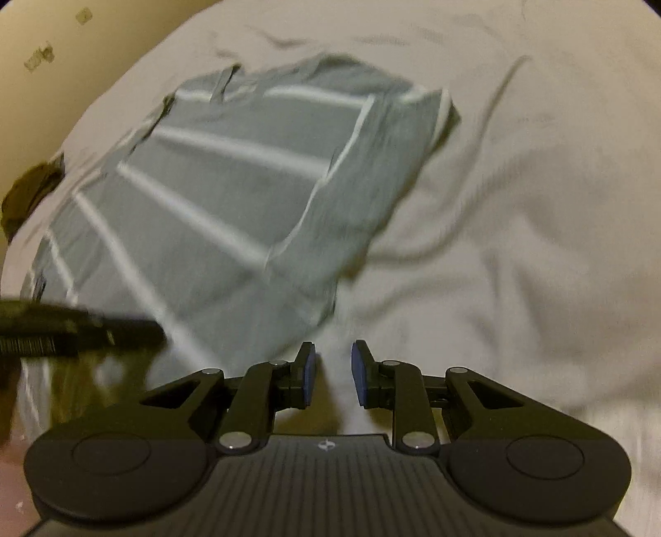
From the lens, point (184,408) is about 0.064 m away.
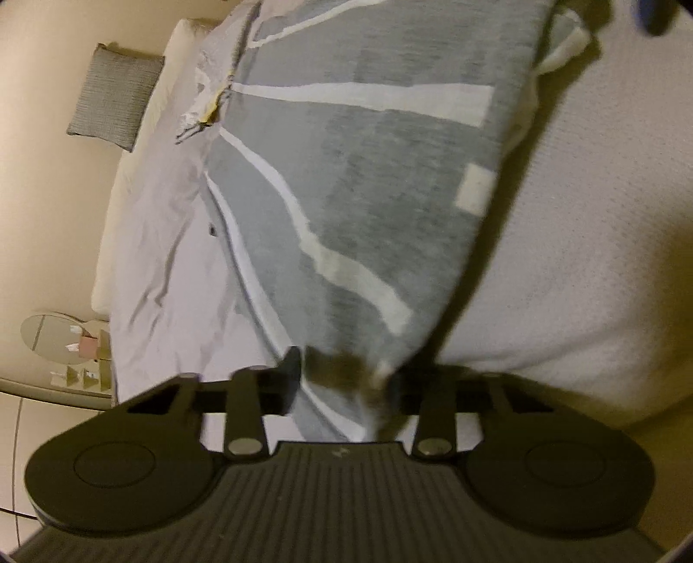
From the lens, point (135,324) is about 0.661 m away.
